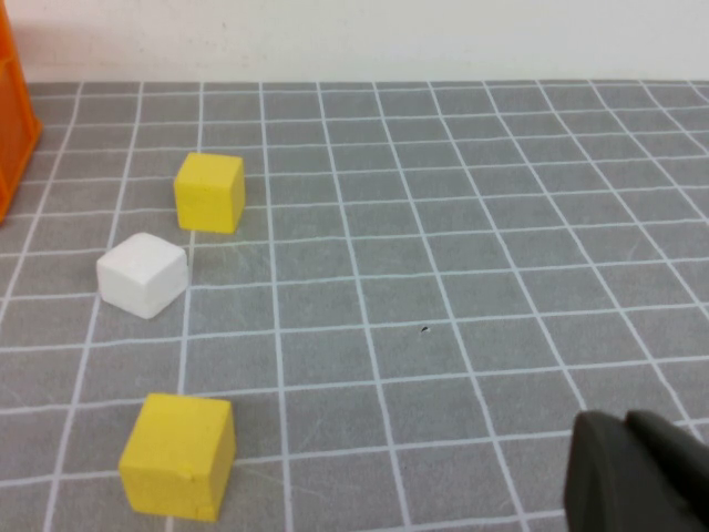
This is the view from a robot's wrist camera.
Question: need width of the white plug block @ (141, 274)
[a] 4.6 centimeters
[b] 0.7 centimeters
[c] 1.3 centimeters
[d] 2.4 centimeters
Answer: a

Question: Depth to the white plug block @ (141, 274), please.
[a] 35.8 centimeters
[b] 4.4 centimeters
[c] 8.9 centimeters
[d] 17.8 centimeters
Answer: a

